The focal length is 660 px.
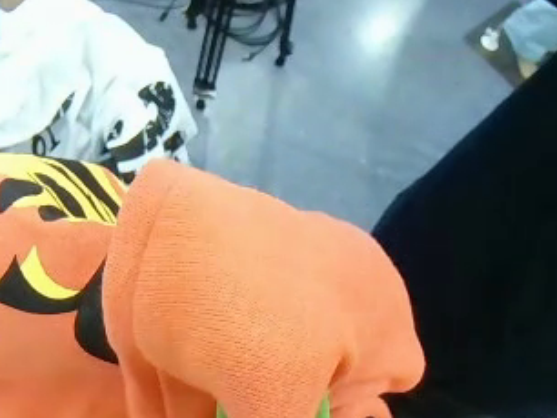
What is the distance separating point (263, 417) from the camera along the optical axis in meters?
0.118

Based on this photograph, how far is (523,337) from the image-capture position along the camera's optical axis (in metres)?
0.614

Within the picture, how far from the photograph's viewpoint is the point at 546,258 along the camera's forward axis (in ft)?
1.837

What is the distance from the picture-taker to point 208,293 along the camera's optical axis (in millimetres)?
125

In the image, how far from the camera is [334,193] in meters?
1.826

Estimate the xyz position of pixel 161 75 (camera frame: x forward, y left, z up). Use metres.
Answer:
(0.648, 0.117, 0.134)

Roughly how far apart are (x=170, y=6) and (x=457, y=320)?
1.596 meters

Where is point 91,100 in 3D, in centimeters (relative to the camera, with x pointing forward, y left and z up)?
(66.1, 19.2, 11.4)

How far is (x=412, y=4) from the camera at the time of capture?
2.233 meters

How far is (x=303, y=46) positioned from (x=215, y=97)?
0.351 meters

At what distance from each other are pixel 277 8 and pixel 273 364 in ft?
6.804

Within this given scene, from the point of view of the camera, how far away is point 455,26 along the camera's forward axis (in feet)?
7.314

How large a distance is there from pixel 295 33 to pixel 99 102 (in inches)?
58.55

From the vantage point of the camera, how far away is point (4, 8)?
1.425 feet

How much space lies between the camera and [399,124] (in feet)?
6.496

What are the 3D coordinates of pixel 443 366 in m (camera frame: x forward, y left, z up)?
(0.757, -0.196, -0.186)
